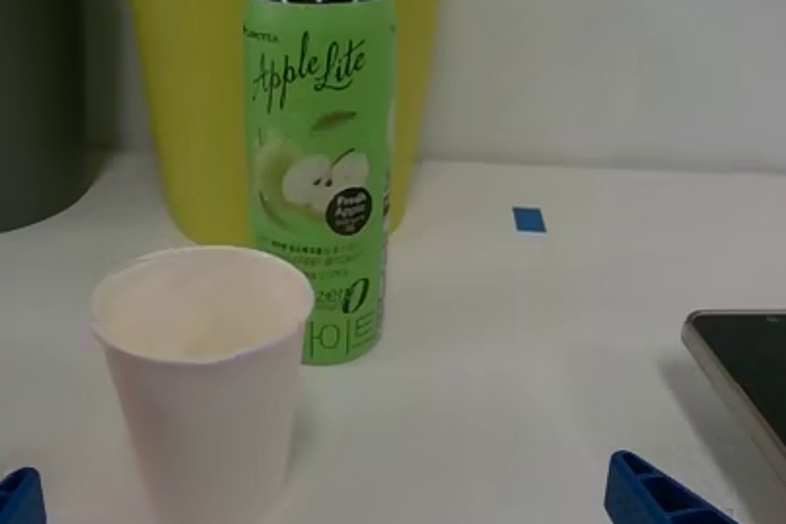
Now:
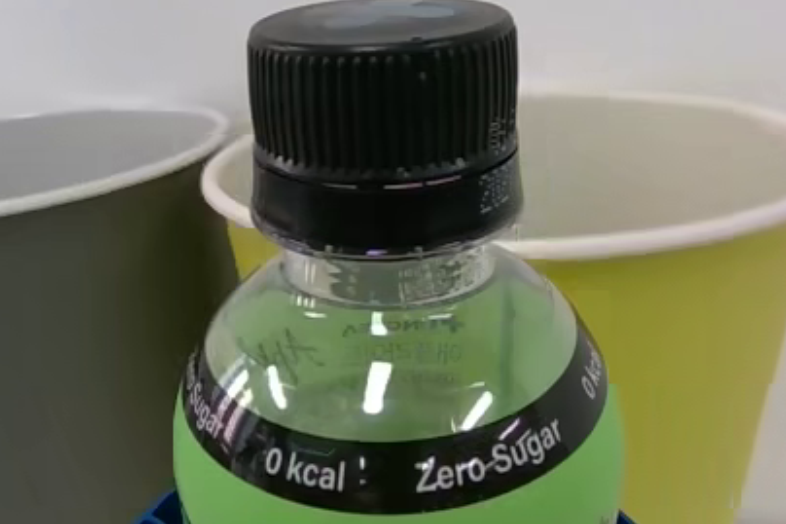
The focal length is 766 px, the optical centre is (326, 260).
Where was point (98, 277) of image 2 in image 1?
out of view
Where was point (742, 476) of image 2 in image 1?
[430, 34]
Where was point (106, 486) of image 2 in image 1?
[6, 76]
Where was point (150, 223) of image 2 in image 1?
out of view
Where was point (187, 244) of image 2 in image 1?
out of view
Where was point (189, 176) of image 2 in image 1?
out of view
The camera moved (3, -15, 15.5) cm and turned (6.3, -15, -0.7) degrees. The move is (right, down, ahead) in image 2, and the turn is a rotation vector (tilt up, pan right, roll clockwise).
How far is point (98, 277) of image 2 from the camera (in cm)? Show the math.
Match in image 1: out of view, so can't triangulate
Depth ~ 27.8 cm
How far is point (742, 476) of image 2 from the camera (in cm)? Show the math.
Match in image 1: (430, 34)
Lens distortion: small
With the camera's turn undone = (430, 34) rotated by (-6.3, 15, 0.7) degrees = (644, 113)
Parallax in y = 113 - 476 = -363 px
Pixels from centre = 113 - 260 = -147 px
Depth = (focal length * move down - pixels from centre * move ahead) / parallax = (766 * (-15) - (-147) * 15.5) / (-363) = (-11490 - (-2278.5)) / (-363) = -9211.5 / (-363) = 25.4 cm
